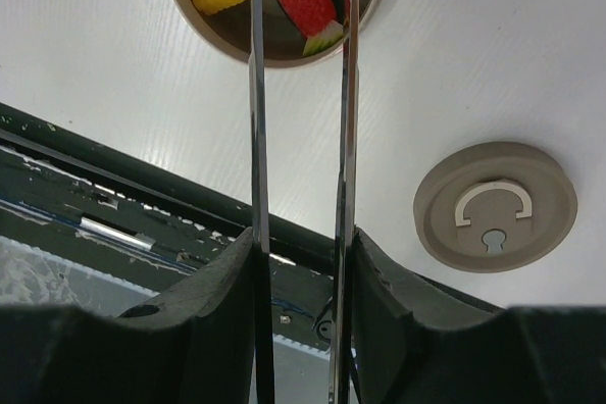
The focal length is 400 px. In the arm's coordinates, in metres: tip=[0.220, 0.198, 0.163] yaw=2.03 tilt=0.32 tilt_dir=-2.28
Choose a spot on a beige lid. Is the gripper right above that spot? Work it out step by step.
Beige lid: pixel (494, 208)
Spot straight below the gripper: (333, 87)
Error right in the picture ≈ 0.124 m
Error up in the picture ≈ -0.083 m
Picture right, in the arm's axes = (cos(yaw), sin(yaw)) = (cos(2.03), sin(2.03)) = (-0.443, 0.896)
Picture up, in the arm's axes = (-sin(yaw), cos(yaw)) = (-0.896, -0.443)
Move = error right * picture right + error up * picture up = 0.124 * (-0.443, 0.896) + (-0.083) * (-0.896, -0.443) = (0.019, 0.148) m
New position = tip + move = (0.220, 0.198) + (0.019, 0.148) = (0.239, 0.346) m
Distance to move = sqrt(0.019^2 + 0.148^2) = 0.149 m
Lined up (within 0.02 m)? 0.149 >= 0.02, so no
